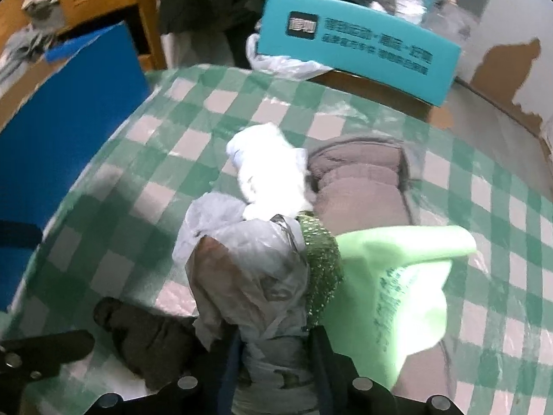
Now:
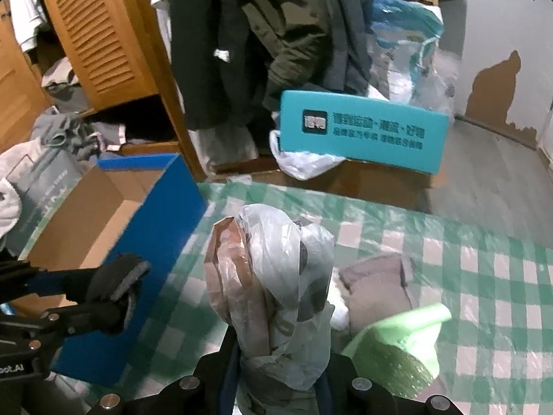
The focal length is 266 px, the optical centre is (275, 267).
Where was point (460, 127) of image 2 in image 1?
[462, 92]
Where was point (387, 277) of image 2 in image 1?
[378, 171]
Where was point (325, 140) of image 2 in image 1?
[312, 46]
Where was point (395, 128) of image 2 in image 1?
[398, 45]
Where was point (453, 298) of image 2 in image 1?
hidden
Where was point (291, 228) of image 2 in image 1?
moved
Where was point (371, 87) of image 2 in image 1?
[375, 2]
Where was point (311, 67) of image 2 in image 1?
out of view
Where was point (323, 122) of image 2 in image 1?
[313, 25]
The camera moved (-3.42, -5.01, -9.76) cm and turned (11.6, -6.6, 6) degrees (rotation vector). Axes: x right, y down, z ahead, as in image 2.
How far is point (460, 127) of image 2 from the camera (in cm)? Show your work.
In image 1: (462, 92)
Lens distortion: too large to triangulate
Estimated depth: about 106.3 cm
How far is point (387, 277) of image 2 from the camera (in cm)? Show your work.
In image 1: (378, 171)
Lens distortion: too large to triangulate
Estimated depth: about 26.0 cm
